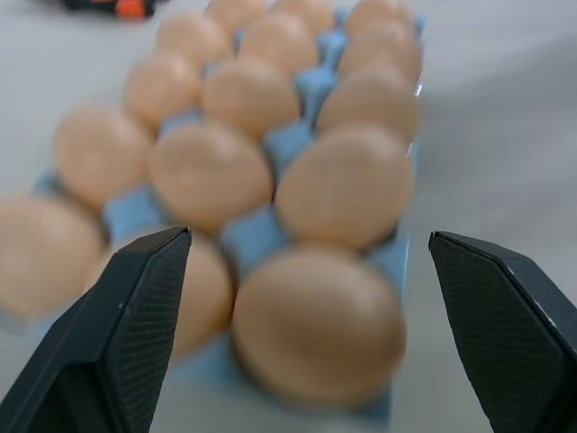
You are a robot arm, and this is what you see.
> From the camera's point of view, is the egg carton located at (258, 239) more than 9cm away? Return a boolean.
True
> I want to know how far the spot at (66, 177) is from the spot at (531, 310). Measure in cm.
Around 15.6cm
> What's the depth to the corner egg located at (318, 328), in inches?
Around 3.7in
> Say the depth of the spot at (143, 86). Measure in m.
Around 0.178m
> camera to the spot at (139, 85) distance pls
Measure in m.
Around 0.179m
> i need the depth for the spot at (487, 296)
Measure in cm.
Around 7.7cm
